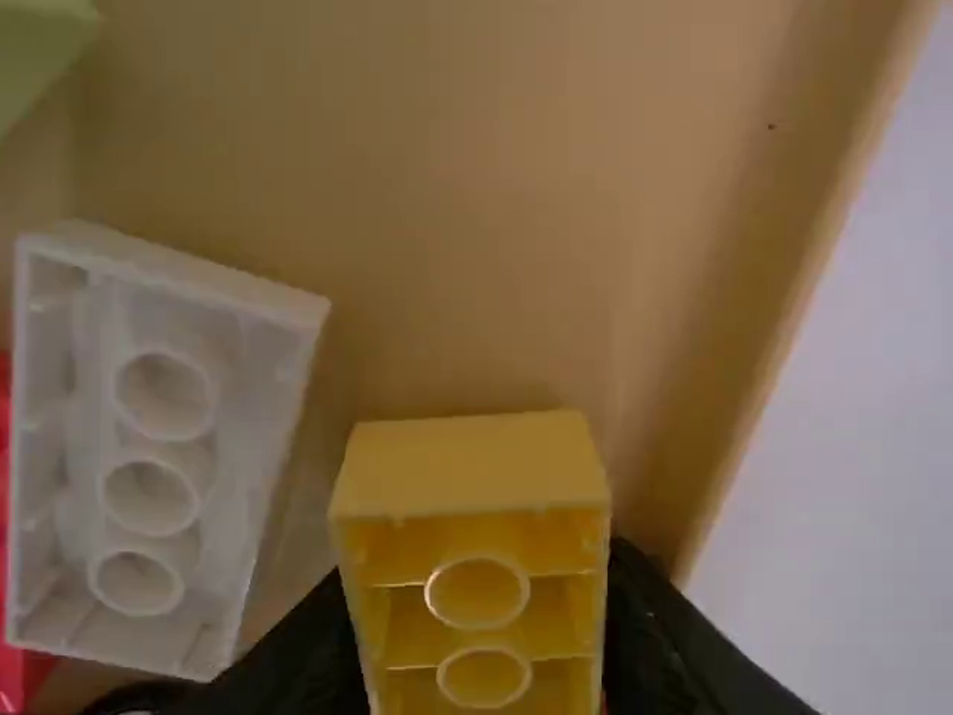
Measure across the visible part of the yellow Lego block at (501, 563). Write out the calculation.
Physical size: about 3.1 cm
Opposite edges: (340, 563), (606, 563)
Size in the image = 606 - 340 = 266 px
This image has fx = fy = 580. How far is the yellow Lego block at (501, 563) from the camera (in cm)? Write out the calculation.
Distance = focal length * physical size / size in the image = 580 * 3.1 / 266 = 6.8 cm
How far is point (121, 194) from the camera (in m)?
0.072
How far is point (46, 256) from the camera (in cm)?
6.7
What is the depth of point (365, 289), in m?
0.079
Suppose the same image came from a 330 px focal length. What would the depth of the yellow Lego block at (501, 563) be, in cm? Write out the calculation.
Distance = focal length * physical size / size in the image = 330 * 3.1 / 266 = 3.8 cm
